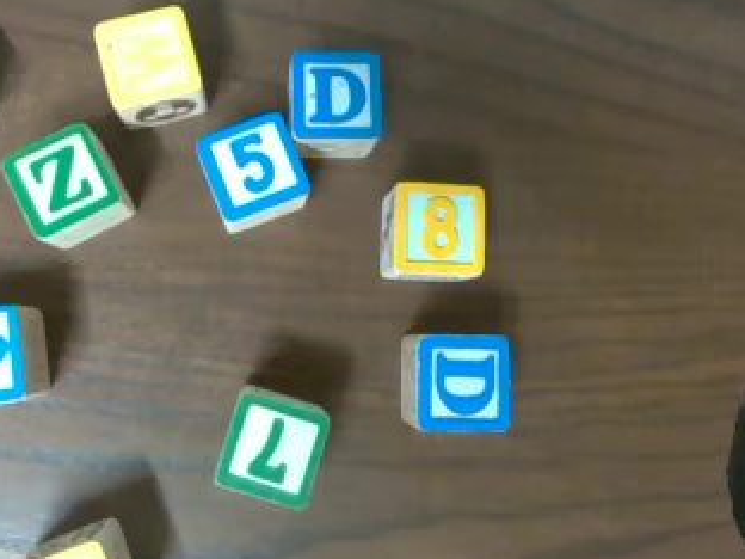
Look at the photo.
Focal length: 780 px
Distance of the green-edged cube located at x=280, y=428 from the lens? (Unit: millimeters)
Looks like 245 millimeters.

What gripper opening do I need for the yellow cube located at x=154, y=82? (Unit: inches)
Around 1.2 inches across.

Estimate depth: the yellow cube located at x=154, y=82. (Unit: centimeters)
Somewhere near 25.9 centimeters.

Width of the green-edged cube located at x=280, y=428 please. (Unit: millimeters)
roughly 30 millimeters

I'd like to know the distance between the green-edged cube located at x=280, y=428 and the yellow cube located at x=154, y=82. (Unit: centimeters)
Looks like 12.0 centimeters.

